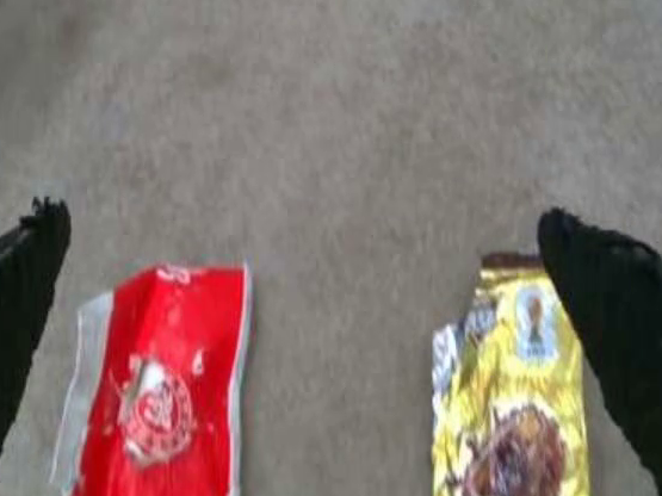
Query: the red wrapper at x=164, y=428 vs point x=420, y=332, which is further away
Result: Point x=420, y=332
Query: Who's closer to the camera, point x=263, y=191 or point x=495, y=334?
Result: Point x=495, y=334
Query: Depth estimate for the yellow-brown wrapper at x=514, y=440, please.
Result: 12.1 in
